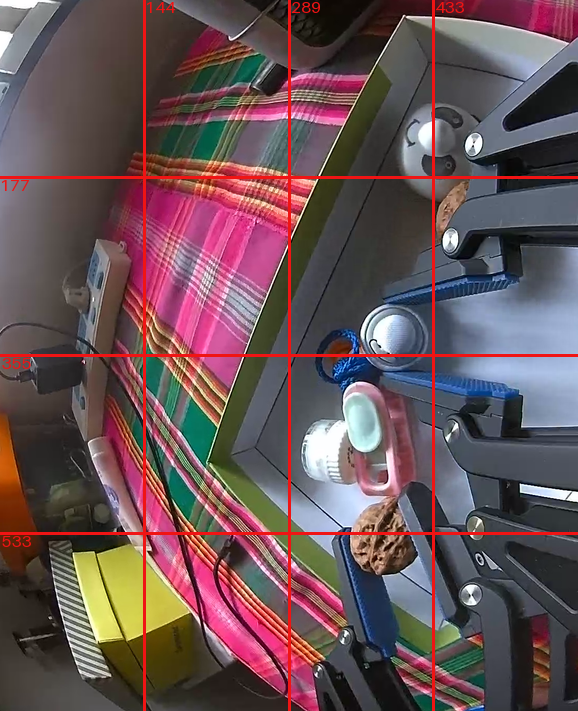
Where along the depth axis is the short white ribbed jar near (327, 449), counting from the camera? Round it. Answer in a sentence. Its depth is about 5 inches.
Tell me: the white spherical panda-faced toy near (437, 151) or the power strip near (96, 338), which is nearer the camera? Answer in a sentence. The white spherical panda-faced toy is closer.
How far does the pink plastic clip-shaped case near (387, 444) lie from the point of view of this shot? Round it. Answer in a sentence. I'd say 4 inches.
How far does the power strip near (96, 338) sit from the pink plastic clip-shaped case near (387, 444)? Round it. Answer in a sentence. My estimate is 13 inches.
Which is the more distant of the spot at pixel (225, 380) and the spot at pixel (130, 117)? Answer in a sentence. The spot at pixel (130, 117), it's more distant.
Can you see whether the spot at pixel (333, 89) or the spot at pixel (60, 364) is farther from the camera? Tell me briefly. Looks like the spot at pixel (60, 364).
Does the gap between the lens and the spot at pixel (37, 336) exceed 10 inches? Yes
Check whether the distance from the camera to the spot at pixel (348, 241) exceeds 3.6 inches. Yes
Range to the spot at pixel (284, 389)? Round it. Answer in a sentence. That's 6 inches.
